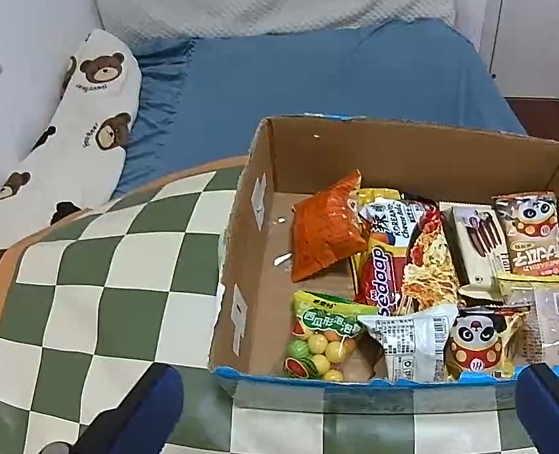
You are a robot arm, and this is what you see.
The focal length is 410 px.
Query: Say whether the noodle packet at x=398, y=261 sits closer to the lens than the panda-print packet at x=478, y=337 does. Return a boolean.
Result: False
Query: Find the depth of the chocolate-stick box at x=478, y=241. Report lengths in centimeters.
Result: Approximately 36.8 cm.
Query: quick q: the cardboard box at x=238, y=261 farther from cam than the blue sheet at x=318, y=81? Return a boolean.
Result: False
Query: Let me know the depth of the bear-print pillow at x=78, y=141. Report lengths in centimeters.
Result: It's about 114.4 cm away.
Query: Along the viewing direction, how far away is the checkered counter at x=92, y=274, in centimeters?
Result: Depth: 42.3 cm.
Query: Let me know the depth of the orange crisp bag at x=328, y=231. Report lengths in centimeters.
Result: Estimated at 36.1 cm.
